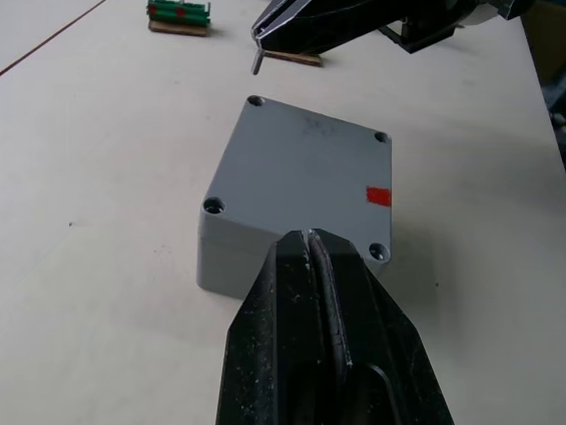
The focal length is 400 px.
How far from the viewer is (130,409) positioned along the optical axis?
14.8 centimetres

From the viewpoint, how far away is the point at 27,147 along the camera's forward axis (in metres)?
0.212

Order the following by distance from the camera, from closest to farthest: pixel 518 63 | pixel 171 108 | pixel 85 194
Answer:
pixel 85 194 < pixel 171 108 < pixel 518 63

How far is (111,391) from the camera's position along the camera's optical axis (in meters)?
0.150

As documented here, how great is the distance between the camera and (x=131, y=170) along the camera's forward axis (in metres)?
0.217

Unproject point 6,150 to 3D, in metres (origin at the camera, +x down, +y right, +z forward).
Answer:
(-0.034, -0.151, 0.208)

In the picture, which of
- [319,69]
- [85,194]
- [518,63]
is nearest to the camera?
[85,194]

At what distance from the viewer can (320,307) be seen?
7.0 cm

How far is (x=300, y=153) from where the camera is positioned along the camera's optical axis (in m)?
0.169

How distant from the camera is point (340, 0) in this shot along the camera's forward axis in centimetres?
15.3

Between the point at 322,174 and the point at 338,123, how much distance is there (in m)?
0.035

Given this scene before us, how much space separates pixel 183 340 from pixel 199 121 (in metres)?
0.141

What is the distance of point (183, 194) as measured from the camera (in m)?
0.214

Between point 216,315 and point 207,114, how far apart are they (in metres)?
0.137

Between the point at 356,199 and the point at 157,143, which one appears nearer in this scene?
the point at 356,199

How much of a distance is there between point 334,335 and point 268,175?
0.335ft

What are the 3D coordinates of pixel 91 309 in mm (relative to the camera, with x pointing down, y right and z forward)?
(42, -83, 167)

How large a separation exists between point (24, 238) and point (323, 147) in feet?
0.476

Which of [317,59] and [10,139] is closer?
[10,139]

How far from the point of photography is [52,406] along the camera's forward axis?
144 mm

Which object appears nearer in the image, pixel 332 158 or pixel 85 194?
pixel 332 158

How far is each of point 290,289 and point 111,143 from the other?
0.635 feet

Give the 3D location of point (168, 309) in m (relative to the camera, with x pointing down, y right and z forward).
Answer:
(0.043, -0.051, 0.174)
